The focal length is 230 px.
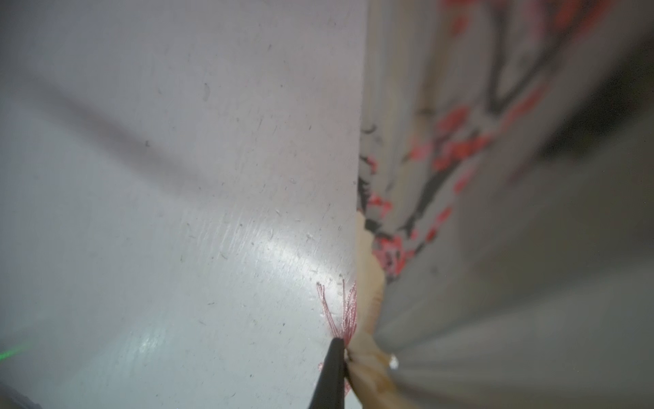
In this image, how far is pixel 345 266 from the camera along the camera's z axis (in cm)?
13.0

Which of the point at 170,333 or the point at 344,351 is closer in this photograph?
the point at 344,351

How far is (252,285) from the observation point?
0.139 metres

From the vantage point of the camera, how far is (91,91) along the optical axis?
5.20 inches

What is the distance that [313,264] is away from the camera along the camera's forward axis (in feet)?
0.433

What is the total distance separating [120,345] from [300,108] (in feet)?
0.636

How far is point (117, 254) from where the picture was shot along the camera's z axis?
5.84 inches

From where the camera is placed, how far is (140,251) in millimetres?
146

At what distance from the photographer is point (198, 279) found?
0.470 feet

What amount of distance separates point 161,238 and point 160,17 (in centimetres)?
11.5

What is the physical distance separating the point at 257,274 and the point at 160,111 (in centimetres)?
10.3

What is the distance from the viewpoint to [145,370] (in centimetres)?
16.0

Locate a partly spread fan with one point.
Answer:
[424, 158]

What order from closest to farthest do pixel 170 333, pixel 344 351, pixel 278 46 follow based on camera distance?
pixel 344 351 → pixel 278 46 → pixel 170 333

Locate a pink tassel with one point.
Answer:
(345, 308)

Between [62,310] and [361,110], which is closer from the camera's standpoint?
[361,110]

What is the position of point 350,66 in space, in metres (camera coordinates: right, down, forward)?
(0.010, -0.067, 0.116)

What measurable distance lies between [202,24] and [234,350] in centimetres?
17.8

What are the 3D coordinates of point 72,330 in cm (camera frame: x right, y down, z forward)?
(-18.5, 8.1, 16.3)
